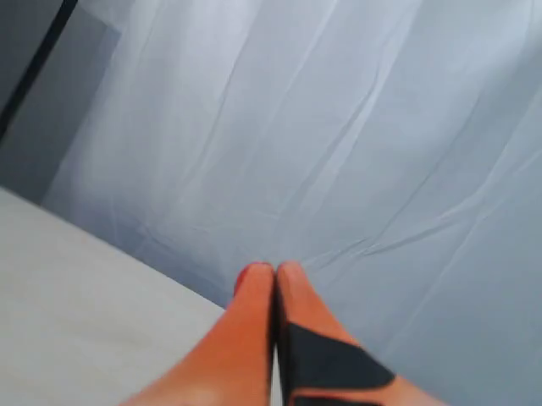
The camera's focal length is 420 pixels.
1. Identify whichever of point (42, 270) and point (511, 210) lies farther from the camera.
Point (511, 210)
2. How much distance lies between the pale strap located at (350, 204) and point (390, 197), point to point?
Not in this picture
